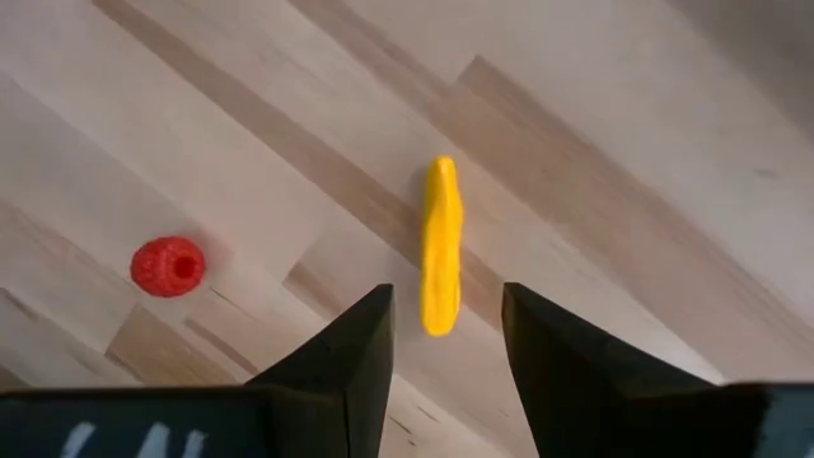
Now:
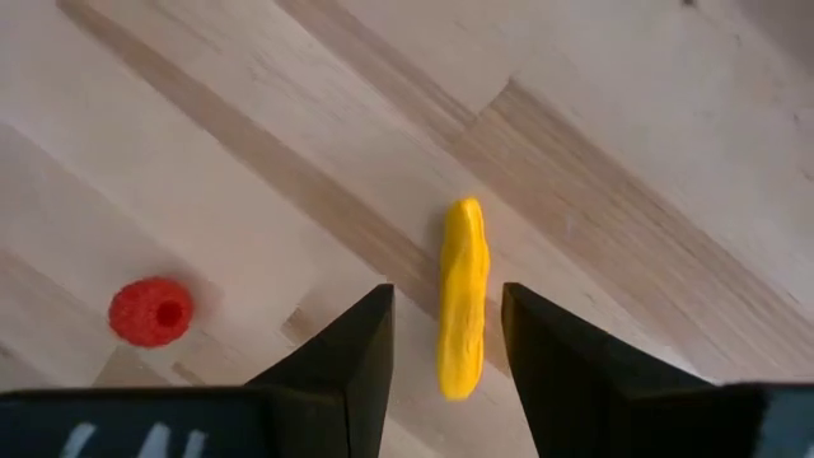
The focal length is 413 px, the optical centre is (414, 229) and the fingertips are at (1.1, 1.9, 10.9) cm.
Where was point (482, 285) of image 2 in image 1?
[457, 234]
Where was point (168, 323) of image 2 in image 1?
[184, 275]
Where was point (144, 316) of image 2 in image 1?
[163, 269]
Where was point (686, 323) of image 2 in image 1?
[642, 273]
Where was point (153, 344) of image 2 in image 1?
[171, 294]
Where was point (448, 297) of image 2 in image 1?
[427, 246]
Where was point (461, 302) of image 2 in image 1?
[438, 250]
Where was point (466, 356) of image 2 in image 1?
[444, 296]
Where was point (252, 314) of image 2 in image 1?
[258, 268]
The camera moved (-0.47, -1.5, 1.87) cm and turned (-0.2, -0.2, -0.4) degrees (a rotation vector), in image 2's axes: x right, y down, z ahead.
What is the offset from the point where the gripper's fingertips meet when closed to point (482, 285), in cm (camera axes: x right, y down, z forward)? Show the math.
In image 1: (457, 234)
Lens distortion: small
Without the rotation = (457, 234) rotated by (0.2, 0.2, 0.4) degrees = (458, 233)
Disparity in y = 233 - 285 = -52 px
Pixels from centre = 233 - 229 = 4 px
Depth = (focal length * move down - pixels from centre * move ahead) / disparity = (413 * (-1.5) - 4 * 1.87) / (-52) = (-619.5 - 7.48) / (-52) = -626.98 / (-52) = 12.1 cm
Right of the camera = (x - centre x) * depth / focal length = (482 - 414) * 12.1 / 413 = 2.0 cm
Down from the camera = (y - centre y) * depth / focal length = (285 - 229) * 12.1 / 413 = 1.6 cm
From the fingertips = (right, down, depth) - fingertips = (2.0, 1.6, 12.1) - (1.1, 1.9, 10.9) = (0.9, -0.3, 1.2) cm
Would the fingertips close on that exact spot? maybe
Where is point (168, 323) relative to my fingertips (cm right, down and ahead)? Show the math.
In image 1: (184, 275)
Lens distortion: small
Without the rotation = (184, 275) rotated by (0.2, 0.2, 0.4) degrees = (186, 272)
Disparity in y = 272 - 323 = -51 px
Pixels from centre = 272 - 229 = 43 px
Depth = (focal length * move down - pixels from centre * move ahead) / disparity = (413 * (-1.5) - 43 * 1.87) / (-51) = (-619.5 - 80.41) / (-51) = -699.91 / (-51) = 13.7 cm
Right of the camera ~ -8.3 cm
Down from the camera ~ 3.2 cm
From the fingertips = (right, down, depth) - fingertips = (-8.3, 3.2, 13.7) - (1.1, 1.9, 10.9) = (-9.4, 1.3, 2.8) cm
Would the fingertips close on that exact spot? no
